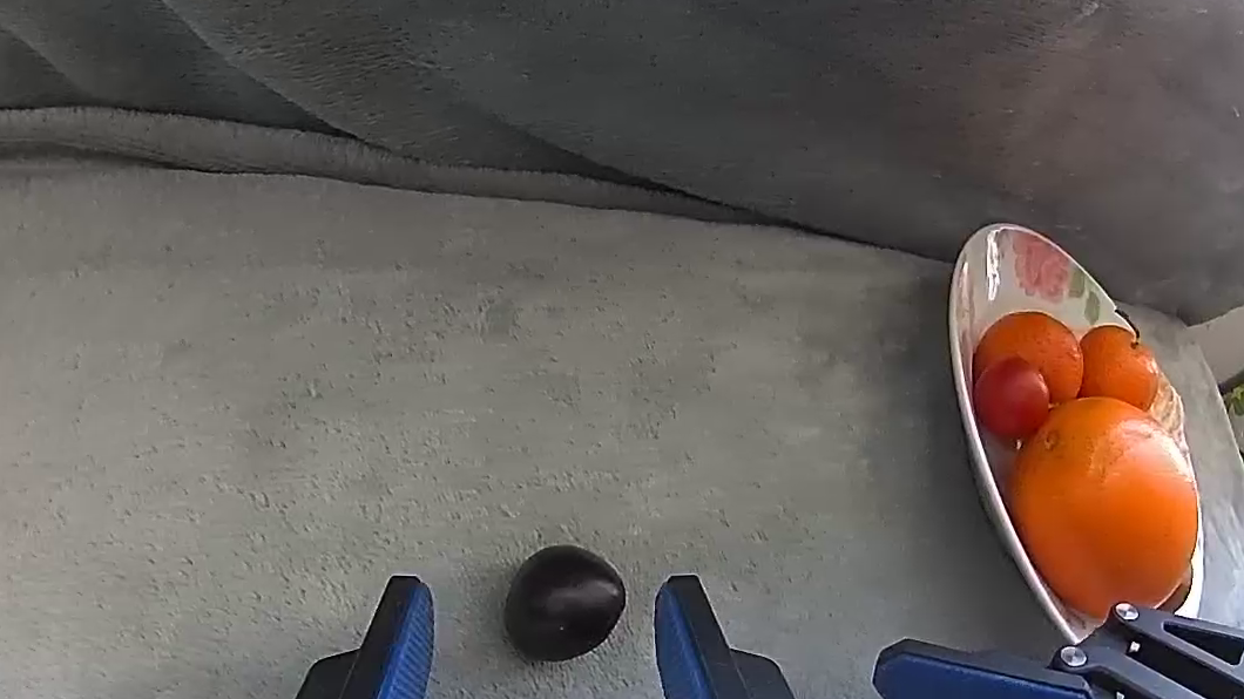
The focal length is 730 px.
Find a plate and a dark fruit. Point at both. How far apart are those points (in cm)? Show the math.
Plate: pixel (1012, 267), depth ≈ 23.3 cm
Dark fruit: pixel (561, 596), depth ≈ 13.4 cm
Difference across the image ≈ 19.8 cm
Depth difference = 23.3 − 13.4 = 9.9 cm
Distance = √(difference across the image² + depth difference²) = √(19.8² + 9.9²) = 22.1 cm
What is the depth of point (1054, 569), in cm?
17.2
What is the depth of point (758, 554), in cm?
17.1
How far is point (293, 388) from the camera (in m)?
0.15
